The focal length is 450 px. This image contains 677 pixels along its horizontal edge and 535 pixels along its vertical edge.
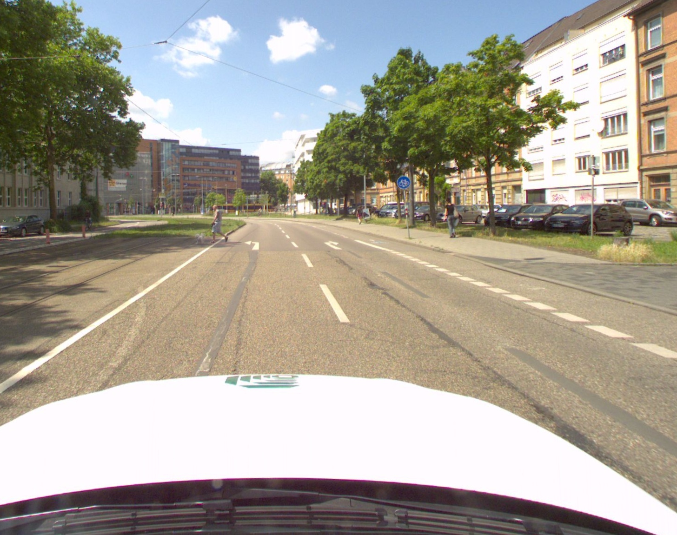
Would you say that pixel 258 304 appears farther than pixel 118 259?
No

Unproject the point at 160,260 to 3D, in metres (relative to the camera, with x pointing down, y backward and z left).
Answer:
(-0.19, -13.05, 5.46)

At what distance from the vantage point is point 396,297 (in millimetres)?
8129

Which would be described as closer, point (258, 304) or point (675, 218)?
point (258, 304)

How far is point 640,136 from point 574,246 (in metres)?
24.7

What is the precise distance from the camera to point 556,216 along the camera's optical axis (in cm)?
2189

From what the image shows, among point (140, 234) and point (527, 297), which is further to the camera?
point (140, 234)

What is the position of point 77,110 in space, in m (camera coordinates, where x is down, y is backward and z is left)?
(-10.95, -28.49, 18.78)

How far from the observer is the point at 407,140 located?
87.2ft

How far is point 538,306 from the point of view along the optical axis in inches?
312

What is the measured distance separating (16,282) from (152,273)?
116 inches

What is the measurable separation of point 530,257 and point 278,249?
7.93m

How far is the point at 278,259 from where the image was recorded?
44.0 ft

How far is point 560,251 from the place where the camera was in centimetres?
1546

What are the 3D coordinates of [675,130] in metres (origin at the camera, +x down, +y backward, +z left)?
(-8.94, -32.70, -21.20)

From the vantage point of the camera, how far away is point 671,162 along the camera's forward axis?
109ft

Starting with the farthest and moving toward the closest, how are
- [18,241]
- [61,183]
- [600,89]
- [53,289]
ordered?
[61,183]
[600,89]
[18,241]
[53,289]

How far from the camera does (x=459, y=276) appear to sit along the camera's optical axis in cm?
1106

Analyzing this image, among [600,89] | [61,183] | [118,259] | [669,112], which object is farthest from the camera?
[61,183]

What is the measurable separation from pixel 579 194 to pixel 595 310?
3832 cm

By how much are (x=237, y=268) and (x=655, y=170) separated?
33.7 meters

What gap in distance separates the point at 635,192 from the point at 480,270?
30338 millimetres

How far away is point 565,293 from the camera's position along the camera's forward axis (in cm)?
930
